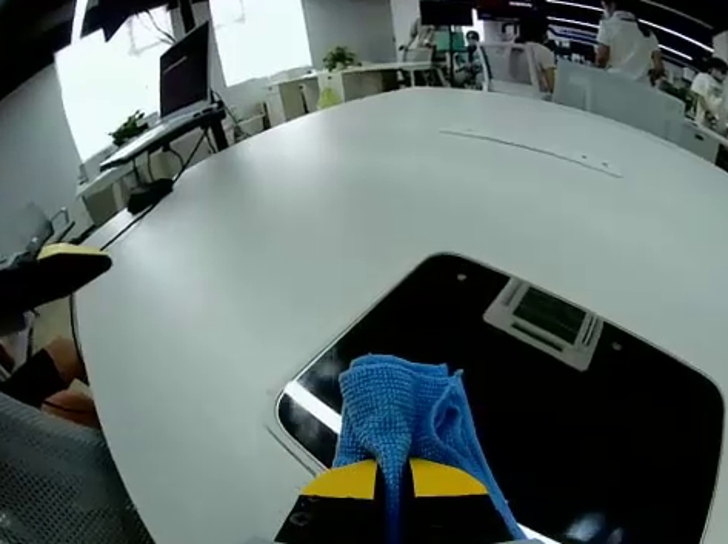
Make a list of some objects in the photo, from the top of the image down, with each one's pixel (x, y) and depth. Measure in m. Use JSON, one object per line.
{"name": "green potted plant", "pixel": [337, 57], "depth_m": 3.100}
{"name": "gray mesh chair", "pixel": [508, 68], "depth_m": 1.528}
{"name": "white desk", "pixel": [290, 99], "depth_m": 3.720}

